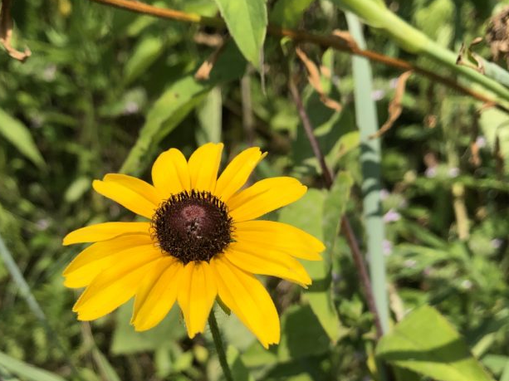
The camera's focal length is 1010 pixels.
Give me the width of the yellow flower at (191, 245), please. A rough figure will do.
6 cm

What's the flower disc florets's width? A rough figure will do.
2 cm

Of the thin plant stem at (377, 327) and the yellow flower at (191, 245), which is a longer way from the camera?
the thin plant stem

